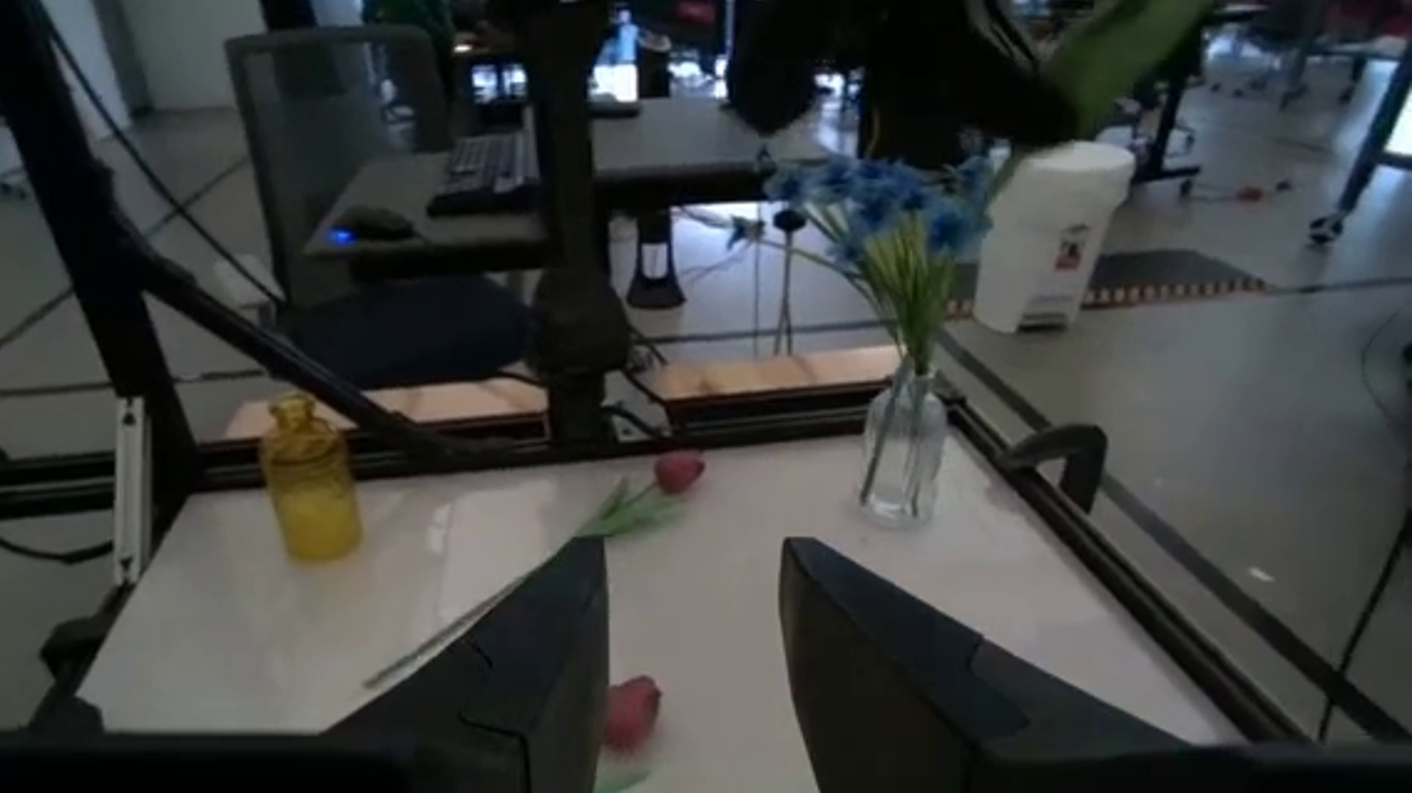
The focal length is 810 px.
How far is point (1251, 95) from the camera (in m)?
5.323
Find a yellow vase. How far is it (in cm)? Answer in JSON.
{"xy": [304, 456], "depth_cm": 60.5}
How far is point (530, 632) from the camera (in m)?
0.076
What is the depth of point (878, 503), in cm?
66.2
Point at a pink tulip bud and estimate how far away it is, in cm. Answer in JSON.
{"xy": [635, 697], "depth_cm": 47.7}
